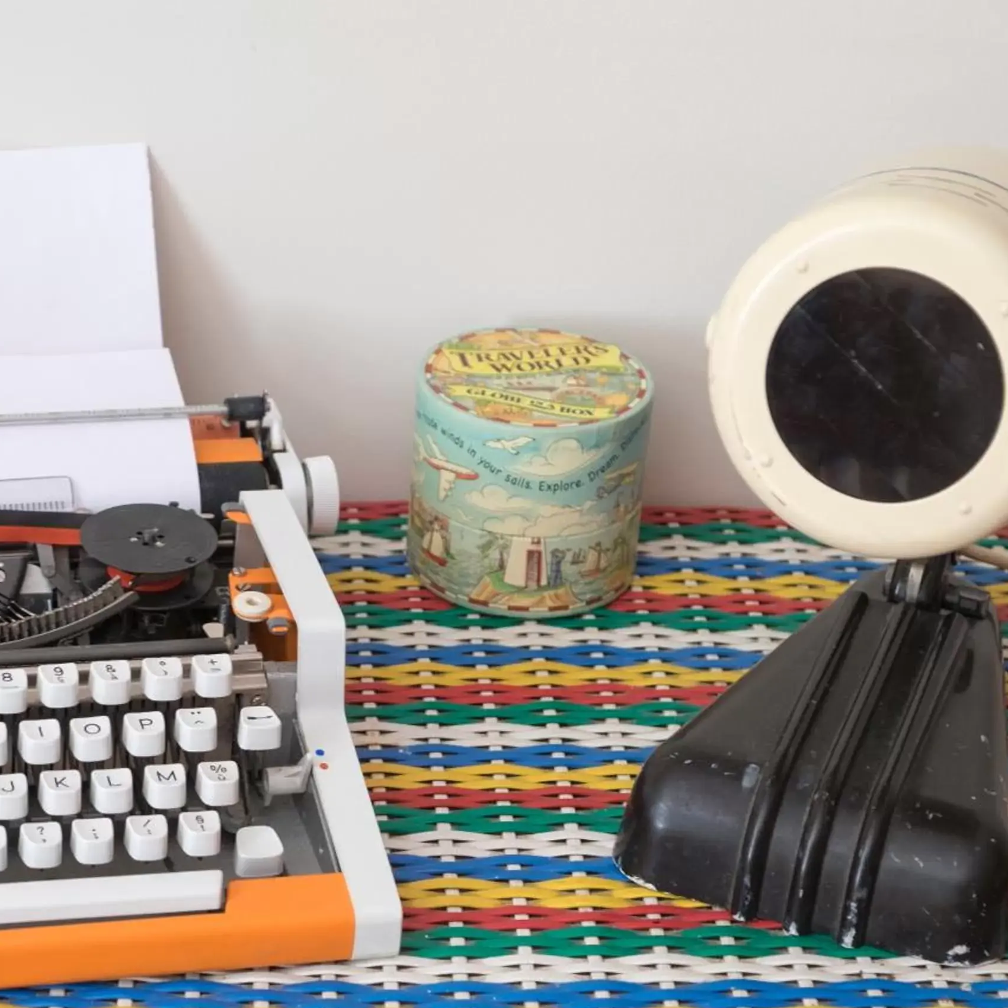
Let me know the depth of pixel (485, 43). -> Approximately 124.8 cm
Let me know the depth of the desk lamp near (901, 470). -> Approximately 102.9 cm
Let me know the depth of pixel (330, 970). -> Approximately 103.9 cm
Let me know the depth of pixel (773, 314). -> Approximately 103.2 cm
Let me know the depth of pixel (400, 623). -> Approximately 124.2 cm
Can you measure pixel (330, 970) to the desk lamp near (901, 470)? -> Approximately 27.2 cm
